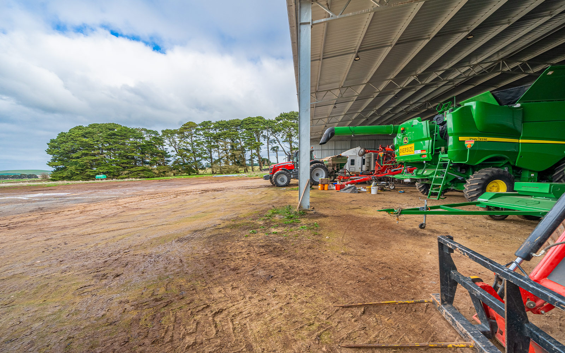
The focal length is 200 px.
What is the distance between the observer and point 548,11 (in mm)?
6578

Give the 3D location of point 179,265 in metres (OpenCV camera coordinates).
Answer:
(-1.44, 1.24, 2.84)

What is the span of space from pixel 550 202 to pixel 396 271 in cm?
233

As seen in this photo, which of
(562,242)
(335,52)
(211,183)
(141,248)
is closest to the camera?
(562,242)

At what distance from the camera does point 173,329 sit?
1705 mm

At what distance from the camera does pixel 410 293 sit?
210 cm

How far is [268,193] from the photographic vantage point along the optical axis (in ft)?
32.8

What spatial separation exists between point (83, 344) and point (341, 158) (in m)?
13.6

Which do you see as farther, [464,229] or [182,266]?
[464,229]

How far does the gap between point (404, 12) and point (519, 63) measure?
7.65 m

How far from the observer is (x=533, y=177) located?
560 centimetres

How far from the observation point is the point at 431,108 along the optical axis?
674 inches

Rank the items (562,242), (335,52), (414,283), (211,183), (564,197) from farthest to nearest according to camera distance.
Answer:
1. (211,183)
2. (335,52)
3. (414,283)
4. (564,197)
5. (562,242)

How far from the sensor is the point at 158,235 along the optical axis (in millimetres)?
4098

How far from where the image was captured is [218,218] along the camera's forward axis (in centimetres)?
539

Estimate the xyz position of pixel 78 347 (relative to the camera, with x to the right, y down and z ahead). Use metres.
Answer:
(-1.57, 1.32, 1.56)

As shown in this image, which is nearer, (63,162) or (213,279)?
(213,279)

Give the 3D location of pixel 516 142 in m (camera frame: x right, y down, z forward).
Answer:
(6.22, -0.92, 5.43)

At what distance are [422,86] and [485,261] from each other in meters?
14.0

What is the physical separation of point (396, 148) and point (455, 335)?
815cm

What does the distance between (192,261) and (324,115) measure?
645 inches

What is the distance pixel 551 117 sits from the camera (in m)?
5.15

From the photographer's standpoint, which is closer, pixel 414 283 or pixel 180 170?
pixel 414 283
